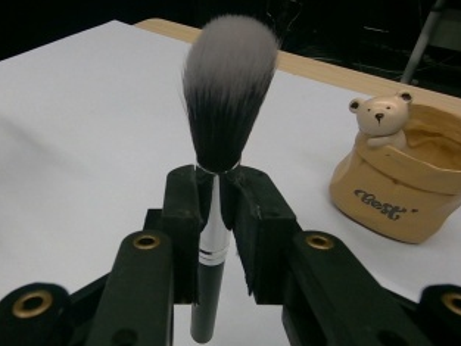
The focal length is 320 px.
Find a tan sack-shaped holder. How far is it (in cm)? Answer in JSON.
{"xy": [398, 190], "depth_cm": 20.8}
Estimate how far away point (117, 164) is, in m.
0.324
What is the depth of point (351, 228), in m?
0.250
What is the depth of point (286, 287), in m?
0.074
